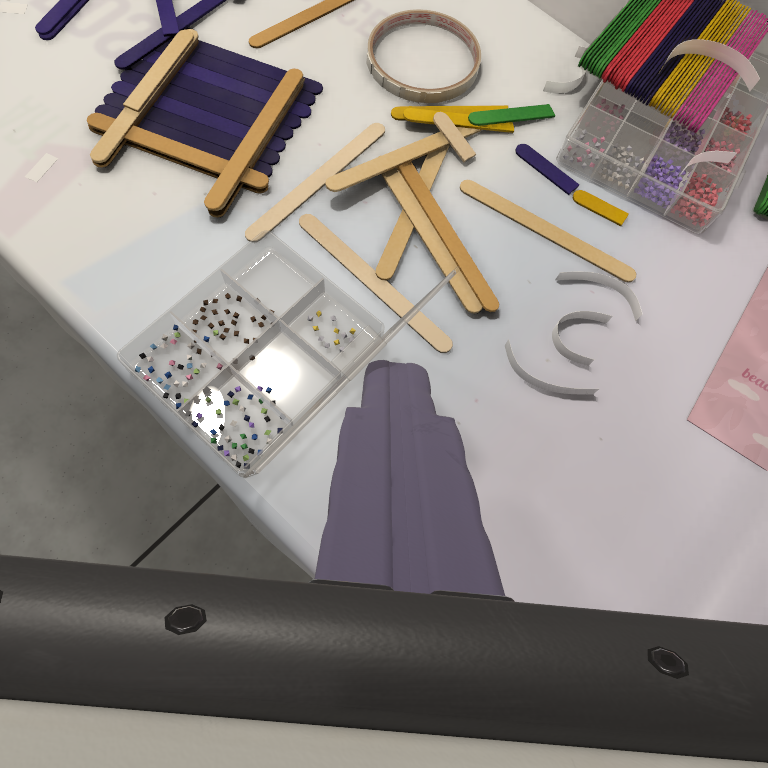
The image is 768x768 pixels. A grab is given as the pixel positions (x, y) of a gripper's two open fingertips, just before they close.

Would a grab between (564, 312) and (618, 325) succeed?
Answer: No

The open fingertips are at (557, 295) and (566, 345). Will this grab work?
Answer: No

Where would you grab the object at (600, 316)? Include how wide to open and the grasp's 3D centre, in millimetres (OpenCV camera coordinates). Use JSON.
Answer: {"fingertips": [[578, 297], [586, 340]], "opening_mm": 26, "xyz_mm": [107, -35, 313]}

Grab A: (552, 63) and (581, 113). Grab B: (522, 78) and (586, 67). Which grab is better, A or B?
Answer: A

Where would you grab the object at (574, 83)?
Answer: [[547, 65], [577, 111]]

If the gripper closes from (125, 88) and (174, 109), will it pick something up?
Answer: Yes

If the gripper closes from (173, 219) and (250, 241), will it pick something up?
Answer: No

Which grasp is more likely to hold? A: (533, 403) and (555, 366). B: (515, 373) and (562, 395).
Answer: A

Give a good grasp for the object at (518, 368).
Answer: [[527, 402], [551, 363]]

